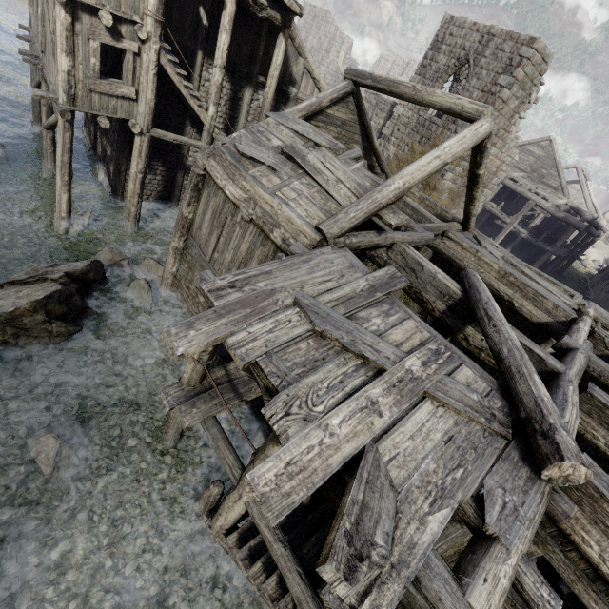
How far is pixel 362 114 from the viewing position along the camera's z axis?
10781mm

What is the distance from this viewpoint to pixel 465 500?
3.16m

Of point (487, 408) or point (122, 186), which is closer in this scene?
point (487, 408)

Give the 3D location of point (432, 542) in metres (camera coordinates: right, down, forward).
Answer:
(1.19, 2.22, 2.84)

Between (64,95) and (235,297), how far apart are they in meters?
10.3

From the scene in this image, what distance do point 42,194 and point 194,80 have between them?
26.8 feet

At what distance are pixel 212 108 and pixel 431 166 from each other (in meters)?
9.34

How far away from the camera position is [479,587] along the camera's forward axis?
268 cm

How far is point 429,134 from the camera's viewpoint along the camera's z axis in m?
17.8

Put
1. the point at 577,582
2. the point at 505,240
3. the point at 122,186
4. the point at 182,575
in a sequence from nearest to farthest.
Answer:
1. the point at 577,582
2. the point at 182,575
3. the point at 122,186
4. the point at 505,240

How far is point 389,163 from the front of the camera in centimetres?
2005

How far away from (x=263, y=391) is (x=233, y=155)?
20.8 feet

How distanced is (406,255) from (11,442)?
9713mm

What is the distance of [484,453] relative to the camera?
3.58m

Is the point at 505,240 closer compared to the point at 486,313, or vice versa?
the point at 486,313

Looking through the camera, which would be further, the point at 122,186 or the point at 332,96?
the point at 122,186

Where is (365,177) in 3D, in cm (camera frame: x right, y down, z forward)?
(145, -300, 718)

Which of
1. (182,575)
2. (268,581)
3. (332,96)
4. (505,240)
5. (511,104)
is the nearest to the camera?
(268,581)

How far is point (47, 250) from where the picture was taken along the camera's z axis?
1089 centimetres

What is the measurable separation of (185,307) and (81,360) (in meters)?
3.32

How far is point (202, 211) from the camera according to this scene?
892 cm

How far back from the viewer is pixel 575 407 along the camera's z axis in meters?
4.58

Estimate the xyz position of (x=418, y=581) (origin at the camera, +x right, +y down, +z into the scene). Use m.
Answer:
(1.03, 2.51, 2.76)
